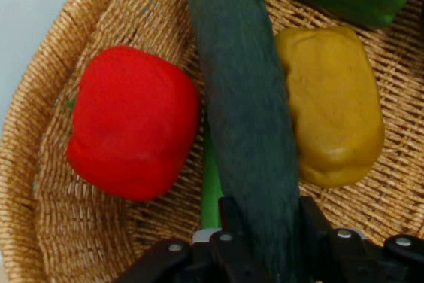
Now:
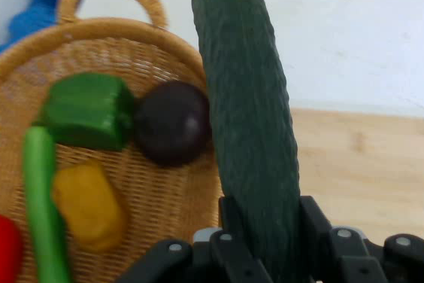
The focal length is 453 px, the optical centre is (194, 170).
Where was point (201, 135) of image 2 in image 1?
out of view
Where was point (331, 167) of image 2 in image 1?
out of view
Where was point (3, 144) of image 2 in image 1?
out of view
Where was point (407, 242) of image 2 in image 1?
on the gripper
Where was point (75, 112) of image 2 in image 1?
out of view
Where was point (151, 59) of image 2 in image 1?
out of view
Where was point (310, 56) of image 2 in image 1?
out of view
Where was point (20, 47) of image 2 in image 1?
out of view
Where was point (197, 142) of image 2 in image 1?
out of view
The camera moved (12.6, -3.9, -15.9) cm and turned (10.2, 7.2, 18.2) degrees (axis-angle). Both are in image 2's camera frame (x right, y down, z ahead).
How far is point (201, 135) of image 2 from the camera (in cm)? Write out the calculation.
Match in image 1: out of view, so can't triangulate
Estimated depth ≈ 41.1 cm
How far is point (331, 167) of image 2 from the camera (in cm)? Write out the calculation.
Match in image 1: out of view, so can't triangulate
Estimated depth ≈ 45.2 cm
